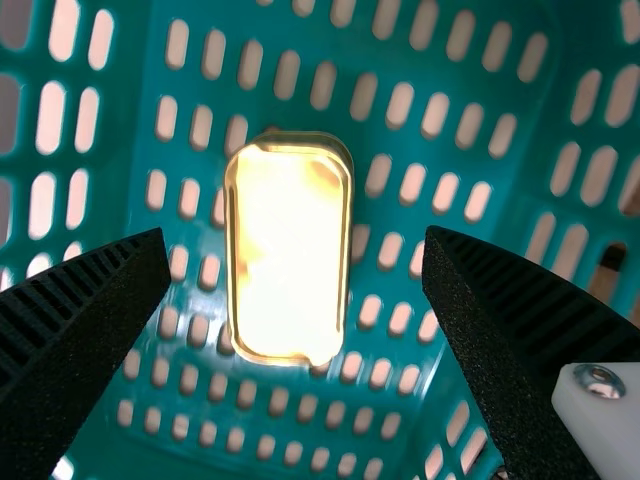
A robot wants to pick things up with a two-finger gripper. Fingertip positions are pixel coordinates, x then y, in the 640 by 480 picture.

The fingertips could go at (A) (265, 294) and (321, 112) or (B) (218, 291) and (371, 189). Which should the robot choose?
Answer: B

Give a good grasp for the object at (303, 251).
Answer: [[215, 239], [369, 242]]

